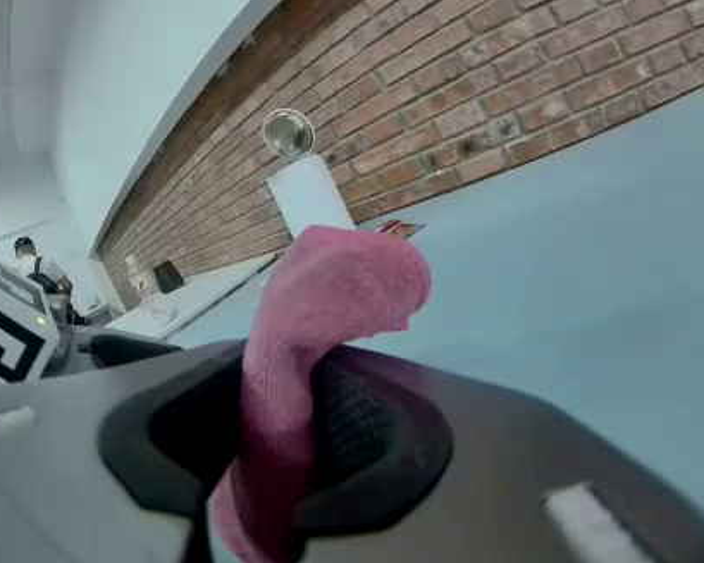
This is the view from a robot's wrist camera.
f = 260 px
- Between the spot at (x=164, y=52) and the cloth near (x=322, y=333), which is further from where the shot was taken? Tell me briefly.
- The spot at (x=164, y=52), I'd say.
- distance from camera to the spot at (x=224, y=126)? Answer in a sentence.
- The depth is 739 mm.
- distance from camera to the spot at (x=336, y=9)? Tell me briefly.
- 434 mm or so.
